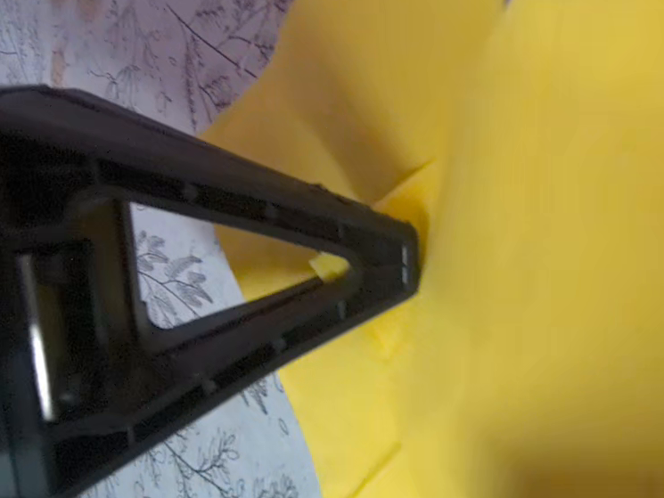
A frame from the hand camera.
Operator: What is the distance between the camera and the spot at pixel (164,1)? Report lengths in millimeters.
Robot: about 222 mm
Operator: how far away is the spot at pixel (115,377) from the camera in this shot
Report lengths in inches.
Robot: about 4.5 in
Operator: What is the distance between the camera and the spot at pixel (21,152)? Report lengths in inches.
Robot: about 3.8 in
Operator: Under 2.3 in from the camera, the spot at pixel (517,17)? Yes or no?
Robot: no
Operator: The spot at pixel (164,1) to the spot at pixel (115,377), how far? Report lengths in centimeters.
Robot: about 15.1 cm
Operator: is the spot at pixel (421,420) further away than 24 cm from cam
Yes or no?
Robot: no
